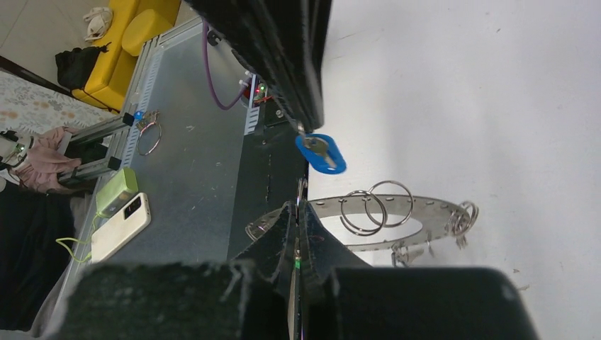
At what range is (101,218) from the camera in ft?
2.222

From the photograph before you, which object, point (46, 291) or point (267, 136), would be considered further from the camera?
point (46, 291)

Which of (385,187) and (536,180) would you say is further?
(385,187)

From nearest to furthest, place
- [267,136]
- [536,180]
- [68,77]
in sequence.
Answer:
[536,180]
[267,136]
[68,77]

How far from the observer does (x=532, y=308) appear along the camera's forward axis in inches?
11.03

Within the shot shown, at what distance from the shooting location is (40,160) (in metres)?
0.811

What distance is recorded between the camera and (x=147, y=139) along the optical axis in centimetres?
71.4

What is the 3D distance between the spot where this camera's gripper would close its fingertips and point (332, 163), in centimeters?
4.7

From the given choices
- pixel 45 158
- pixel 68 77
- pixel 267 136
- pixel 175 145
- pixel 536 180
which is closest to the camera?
pixel 536 180

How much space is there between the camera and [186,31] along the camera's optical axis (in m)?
0.831

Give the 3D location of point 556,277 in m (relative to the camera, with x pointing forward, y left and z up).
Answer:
(0.281, -0.237, -0.097)

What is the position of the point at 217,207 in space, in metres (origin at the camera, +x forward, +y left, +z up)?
(0.524, 0.144, -0.059)

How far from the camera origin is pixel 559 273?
0.920ft

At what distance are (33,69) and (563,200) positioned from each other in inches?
114.58

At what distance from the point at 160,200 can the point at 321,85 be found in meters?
0.549

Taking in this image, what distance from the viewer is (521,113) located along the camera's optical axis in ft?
1.142

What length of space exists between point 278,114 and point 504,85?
0.324 metres

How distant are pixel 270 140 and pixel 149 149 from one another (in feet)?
1.127

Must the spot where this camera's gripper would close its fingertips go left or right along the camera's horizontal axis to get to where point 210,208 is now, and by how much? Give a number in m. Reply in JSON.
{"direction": "left", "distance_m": 0.157}

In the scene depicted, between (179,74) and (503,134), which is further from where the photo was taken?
(179,74)

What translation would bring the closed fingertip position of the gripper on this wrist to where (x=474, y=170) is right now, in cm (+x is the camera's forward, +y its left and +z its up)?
(20.0, -20.1, 2.0)

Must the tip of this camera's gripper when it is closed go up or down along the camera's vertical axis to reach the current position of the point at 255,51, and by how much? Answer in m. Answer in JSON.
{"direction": "up", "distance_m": 0.065}

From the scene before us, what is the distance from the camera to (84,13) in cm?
244.9

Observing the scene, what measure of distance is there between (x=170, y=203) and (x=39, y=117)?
7.020 feet

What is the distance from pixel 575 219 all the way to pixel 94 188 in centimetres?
90.0

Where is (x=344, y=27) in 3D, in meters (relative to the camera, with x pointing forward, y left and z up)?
(0.540, -0.076, 0.257)

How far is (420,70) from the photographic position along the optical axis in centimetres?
43.2
